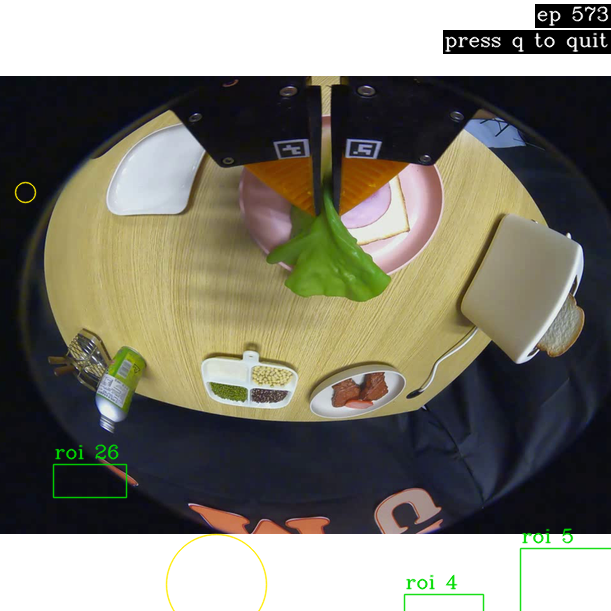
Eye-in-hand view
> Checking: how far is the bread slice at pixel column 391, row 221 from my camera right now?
17.8 cm
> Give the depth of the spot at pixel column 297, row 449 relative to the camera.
46.4 cm
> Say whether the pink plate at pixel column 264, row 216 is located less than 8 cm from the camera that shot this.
Nope
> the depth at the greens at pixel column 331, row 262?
15.7 cm
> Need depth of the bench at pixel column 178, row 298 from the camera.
22.7 cm
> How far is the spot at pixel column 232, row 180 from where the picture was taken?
16.0 cm
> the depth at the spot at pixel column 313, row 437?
52.3 cm
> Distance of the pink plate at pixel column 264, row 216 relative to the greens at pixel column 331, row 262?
8.0 cm
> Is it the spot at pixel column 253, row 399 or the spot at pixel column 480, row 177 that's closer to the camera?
The spot at pixel column 480, row 177
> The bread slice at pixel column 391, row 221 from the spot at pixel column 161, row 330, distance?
33.5 cm
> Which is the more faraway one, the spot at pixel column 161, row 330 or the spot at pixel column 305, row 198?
The spot at pixel column 161, row 330
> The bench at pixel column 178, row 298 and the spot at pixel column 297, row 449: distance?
55.6 cm
